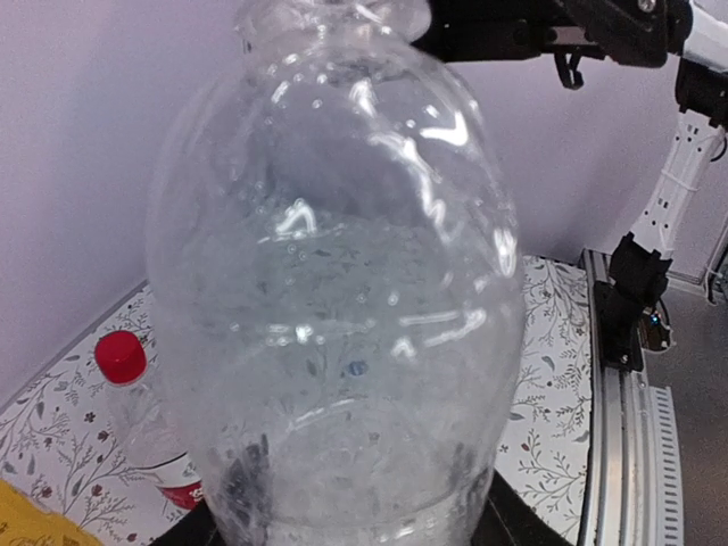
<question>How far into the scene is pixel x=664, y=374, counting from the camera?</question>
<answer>approximately 16.8 in</answer>
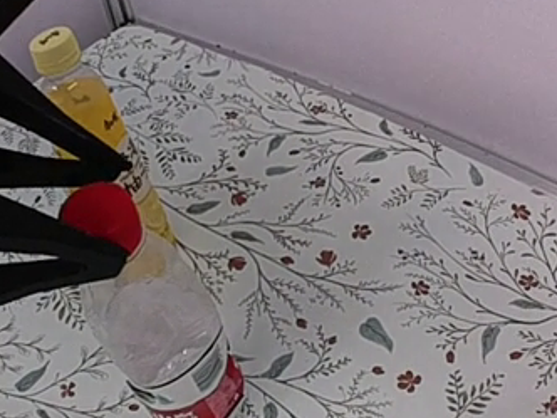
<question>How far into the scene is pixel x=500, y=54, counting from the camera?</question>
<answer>approximately 18.7 in</answer>
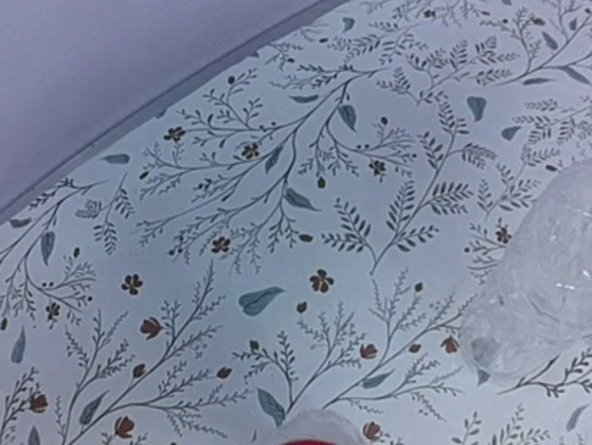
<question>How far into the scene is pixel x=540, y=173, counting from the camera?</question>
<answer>approximately 14.7 in</answer>
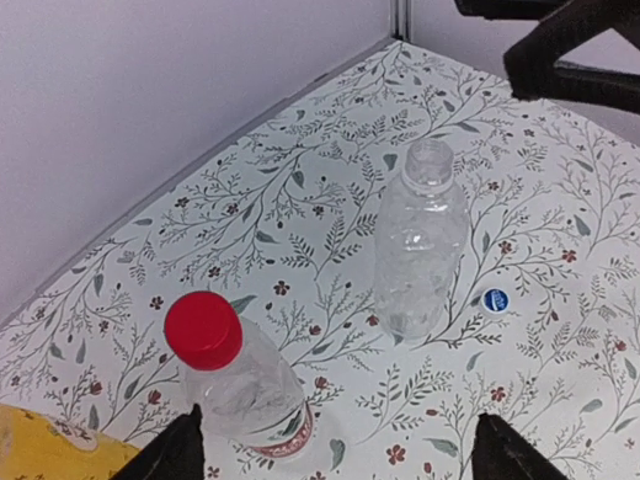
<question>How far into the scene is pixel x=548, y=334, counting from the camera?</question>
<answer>approximately 14.1 in</answer>
